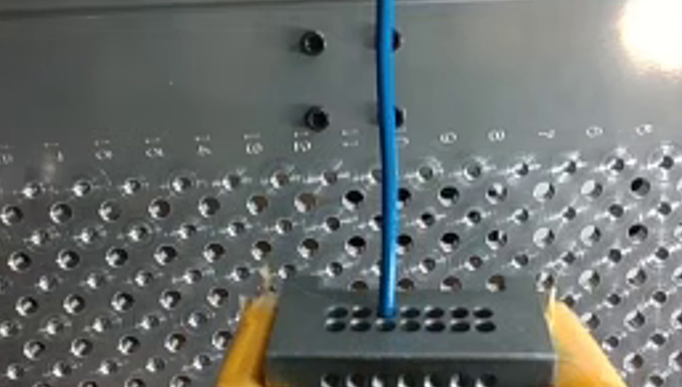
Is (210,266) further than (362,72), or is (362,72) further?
(210,266)

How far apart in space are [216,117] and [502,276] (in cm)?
13.8

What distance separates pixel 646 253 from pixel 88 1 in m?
0.248

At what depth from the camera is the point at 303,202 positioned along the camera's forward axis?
337mm

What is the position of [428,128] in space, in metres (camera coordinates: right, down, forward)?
(0.036, -0.027, 0.325)

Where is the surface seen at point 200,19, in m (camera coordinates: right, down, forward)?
(-0.054, -0.068, 0.318)

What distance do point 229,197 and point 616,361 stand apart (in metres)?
0.184

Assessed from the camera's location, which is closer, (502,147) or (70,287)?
(502,147)

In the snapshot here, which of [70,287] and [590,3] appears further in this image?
[70,287]

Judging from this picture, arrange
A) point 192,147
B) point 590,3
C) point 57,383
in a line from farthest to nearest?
point 57,383
point 192,147
point 590,3

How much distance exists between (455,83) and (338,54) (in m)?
0.048

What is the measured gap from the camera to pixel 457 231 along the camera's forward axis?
0.335 metres

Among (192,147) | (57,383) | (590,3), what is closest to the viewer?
(590,3)

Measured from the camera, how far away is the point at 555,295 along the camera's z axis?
34.0 centimetres

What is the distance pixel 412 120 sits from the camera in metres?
0.324

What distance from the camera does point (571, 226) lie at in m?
0.333

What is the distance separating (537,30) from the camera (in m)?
0.314

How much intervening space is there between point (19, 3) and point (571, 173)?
228mm

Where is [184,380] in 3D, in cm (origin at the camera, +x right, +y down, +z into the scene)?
(-6.9, 8.3, 35.9)

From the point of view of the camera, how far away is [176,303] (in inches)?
13.76

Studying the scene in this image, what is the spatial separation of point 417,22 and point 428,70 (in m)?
0.019

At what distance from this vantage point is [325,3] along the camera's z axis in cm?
31.6

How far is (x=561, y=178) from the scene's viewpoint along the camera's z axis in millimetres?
328
